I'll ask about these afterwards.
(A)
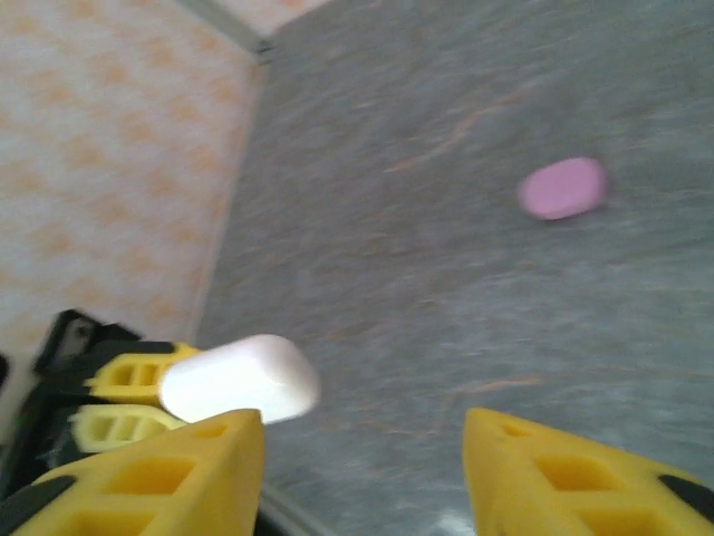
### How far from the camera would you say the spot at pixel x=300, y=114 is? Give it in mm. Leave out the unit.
673

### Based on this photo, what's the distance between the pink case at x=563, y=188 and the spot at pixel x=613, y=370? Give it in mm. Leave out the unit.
141

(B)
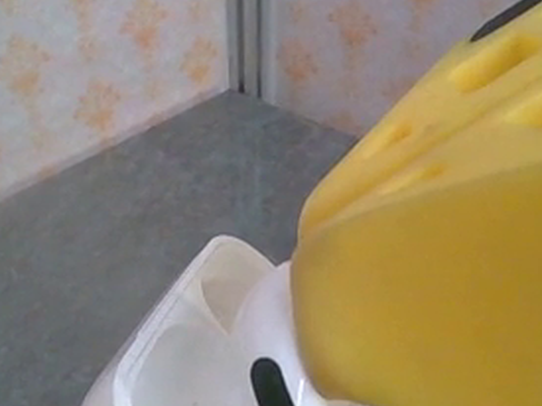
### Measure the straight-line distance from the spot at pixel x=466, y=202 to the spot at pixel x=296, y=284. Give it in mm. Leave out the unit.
18

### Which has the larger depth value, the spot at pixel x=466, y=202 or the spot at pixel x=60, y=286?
spot at pixel x=60, y=286

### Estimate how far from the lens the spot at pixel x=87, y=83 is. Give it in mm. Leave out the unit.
770

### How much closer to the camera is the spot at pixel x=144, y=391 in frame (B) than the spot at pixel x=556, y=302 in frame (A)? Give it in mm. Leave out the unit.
273

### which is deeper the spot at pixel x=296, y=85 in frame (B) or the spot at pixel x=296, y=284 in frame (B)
spot at pixel x=296, y=85 in frame (B)

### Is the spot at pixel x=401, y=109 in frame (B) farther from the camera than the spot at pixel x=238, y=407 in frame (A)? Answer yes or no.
no

